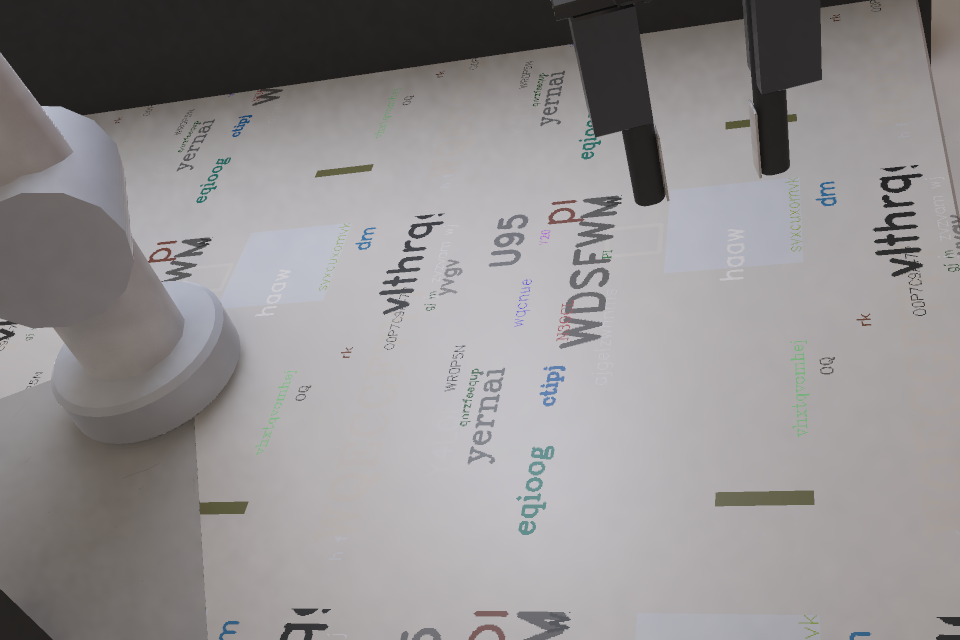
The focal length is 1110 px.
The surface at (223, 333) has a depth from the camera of 721 millimetres.
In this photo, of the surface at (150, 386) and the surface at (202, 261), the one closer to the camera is the surface at (150, 386).
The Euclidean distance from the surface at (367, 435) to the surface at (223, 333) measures 130 millimetres.
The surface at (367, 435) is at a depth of 662 millimetres.
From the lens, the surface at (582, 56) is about 399 millimetres away.
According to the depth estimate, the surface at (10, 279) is 618 millimetres from the camera.
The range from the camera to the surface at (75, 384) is 713 millimetres.
